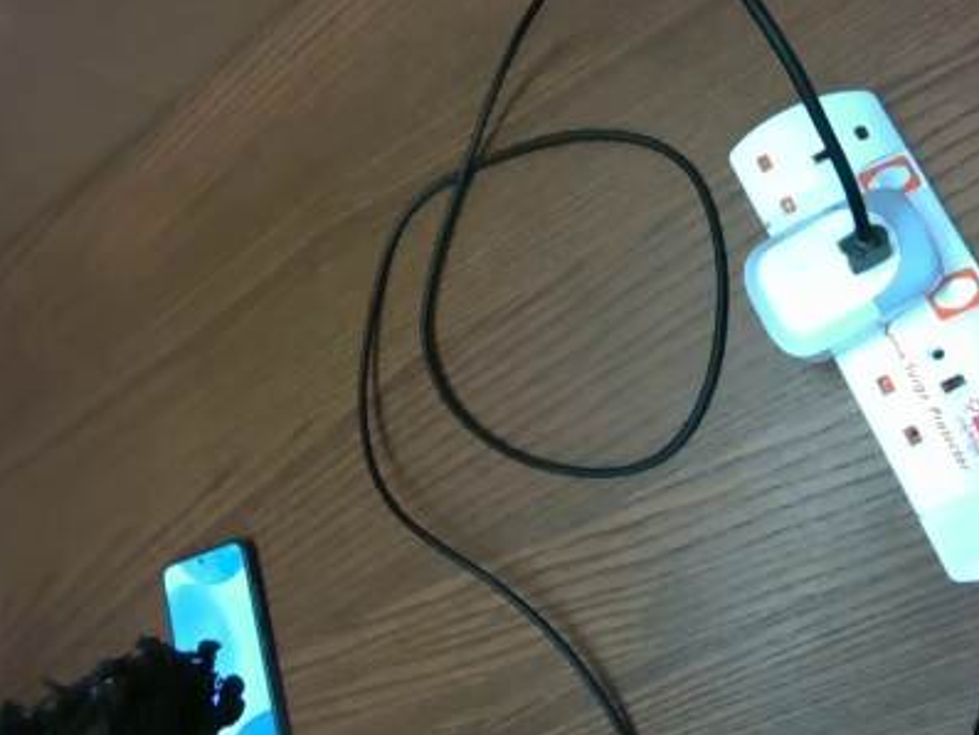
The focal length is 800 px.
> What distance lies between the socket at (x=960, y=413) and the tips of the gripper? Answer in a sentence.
Distance from the claw tips to the socket at (x=960, y=413) is estimated at 10.0 in.
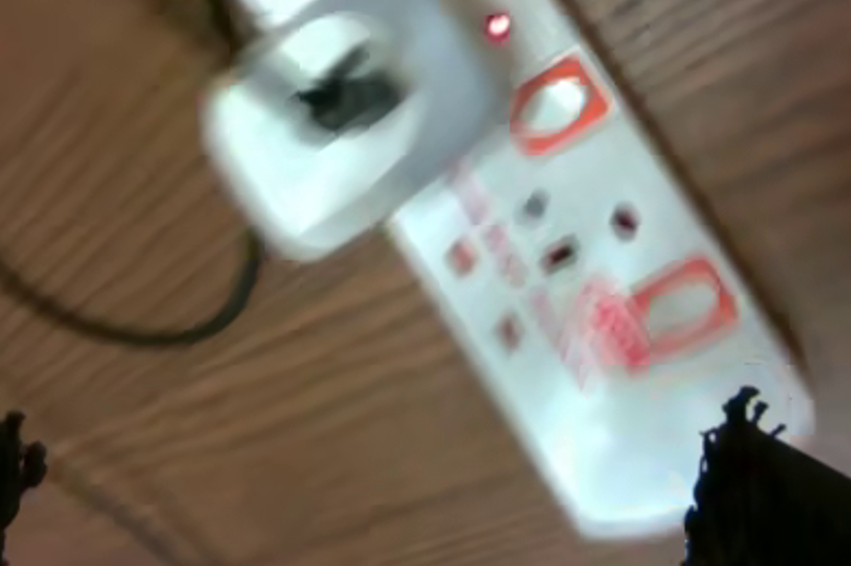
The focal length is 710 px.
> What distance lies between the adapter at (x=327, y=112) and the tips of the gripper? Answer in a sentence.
Distance from the claw tips to the adapter at (x=327, y=112) is estimated at 3.1 in.
